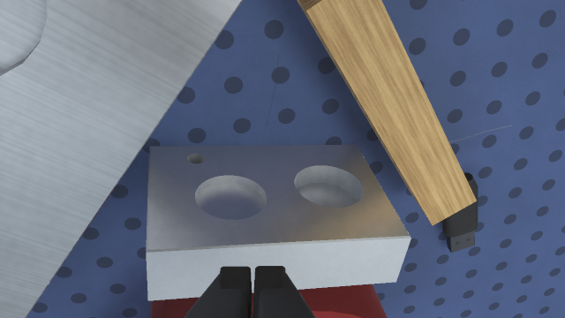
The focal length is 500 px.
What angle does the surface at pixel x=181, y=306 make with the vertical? 0 degrees.
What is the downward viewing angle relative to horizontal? 54 degrees.
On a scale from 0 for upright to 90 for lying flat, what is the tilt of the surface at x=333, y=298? 0 degrees.
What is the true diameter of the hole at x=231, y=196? 2 centimeters.
